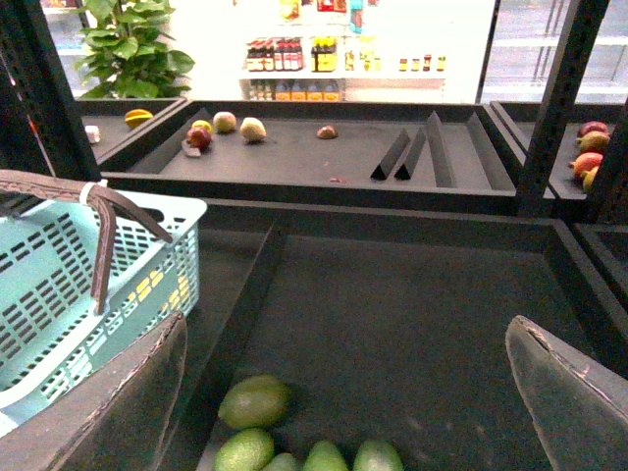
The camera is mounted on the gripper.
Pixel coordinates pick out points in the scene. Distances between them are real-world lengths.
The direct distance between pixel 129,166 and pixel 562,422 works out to 52 in.
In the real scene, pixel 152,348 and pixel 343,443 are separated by 19 in, point to point.
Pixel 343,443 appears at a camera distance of 19 in.
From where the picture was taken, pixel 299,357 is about 24 in away.
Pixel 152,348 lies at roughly 3 in from the camera.
